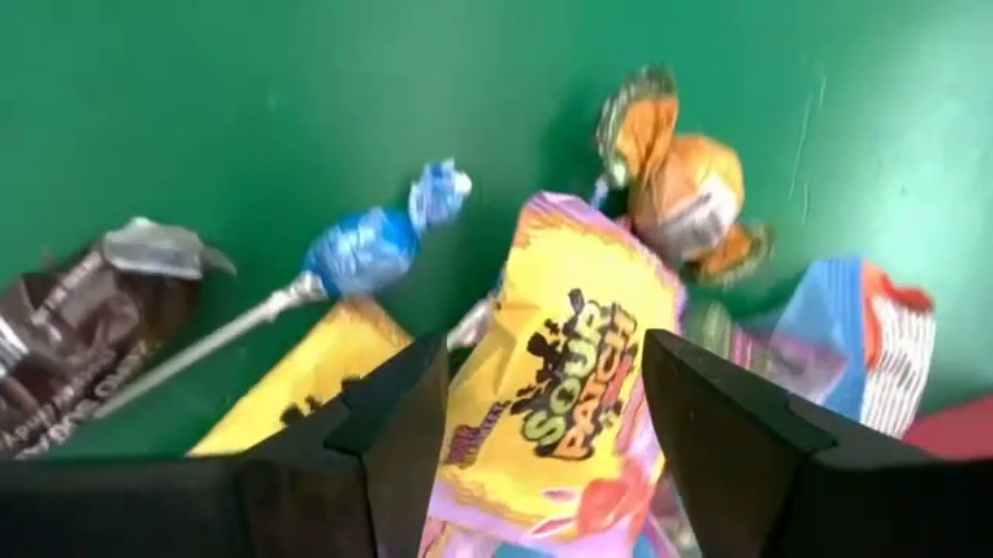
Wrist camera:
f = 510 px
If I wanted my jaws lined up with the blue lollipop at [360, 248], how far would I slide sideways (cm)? Should be 4.0cm to the left.
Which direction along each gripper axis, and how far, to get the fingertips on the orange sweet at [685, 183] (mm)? Go 39mm to the right, 33mm up and 36mm forward.
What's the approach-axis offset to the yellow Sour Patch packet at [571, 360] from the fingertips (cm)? It's 0.5cm.
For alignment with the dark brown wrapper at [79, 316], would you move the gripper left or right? Left!
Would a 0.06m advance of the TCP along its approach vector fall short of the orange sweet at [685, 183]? no
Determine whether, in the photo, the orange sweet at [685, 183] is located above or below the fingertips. In the photo, the orange sweet at [685, 183] is above the fingertips.
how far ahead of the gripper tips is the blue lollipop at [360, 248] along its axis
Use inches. Close to 0.4in.
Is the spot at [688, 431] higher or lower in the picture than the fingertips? In the picture, the spot at [688, 431] appears lower than the fingertips.
